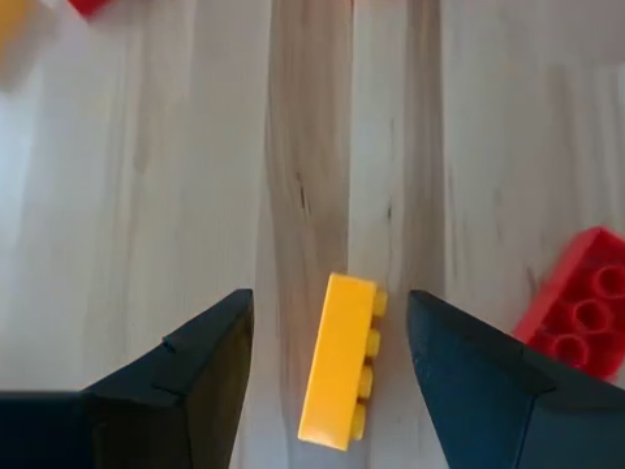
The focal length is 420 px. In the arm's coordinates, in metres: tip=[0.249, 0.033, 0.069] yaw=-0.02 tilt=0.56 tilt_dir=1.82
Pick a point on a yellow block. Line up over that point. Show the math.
Yellow block: pixel (341, 361)
Where the gripper would land: (350, 314)
Offset right in the image ≈ -0.004 m
Offset up in the image ≈ -0.018 m
Image right, in the arm's axes = (cos(yaw), sin(yaw)) = (cos(-0.02), sin(-0.02)) = (1.000, -0.020)
Image up, in the arm's axes = (-sin(yaw), cos(yaw)) = (0.020, 1.000)
Move = offset right × image right + offset up × image up = -0.004 × (1.000, -0.020) + (-0.018) × (0.020, 1.000) = (-0.004, -0.018) m
Target = tip + move = (0.249, 0.033) + (-0.004, -0.018) = (0.245, 0.015) m
Length of the move = √((-0.004)² + (-0.018)²) = 0.018 m
Lined up already (within 0.02 m)? 0.018 < 0.02, so yes
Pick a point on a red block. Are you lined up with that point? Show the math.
Red block: pixel (594, 300)
Where the gripper would land: (350, 314)
Offset right in the image ≈ 0.094 m
Offset up in the image ≈ 0.005 m
Image right, in the arm's axes = (cos(yaw), sin(yaw)) = (cos(-0.02), sin(-0.02)) = (1.000, -0.020)
Image up, in the arm's axes = (-sin(yaw), cos(yaw)) = (0.020, 1.000)
Move = offset right × image right + offset up × image up = 0.094 × (1.000, -0.020) + 0.005 × (0.020, 1.000) = (0.094, 0.003) m
Target = tip + move = (0.249, 0.033) + (0.094, 0.003) = (0.343, 0.036) m
Length of the move = √(0.094² + 0.003²) = 0.094 m
Lined up (within 0.02 m)? 0.094 ≥ 0.02, so no
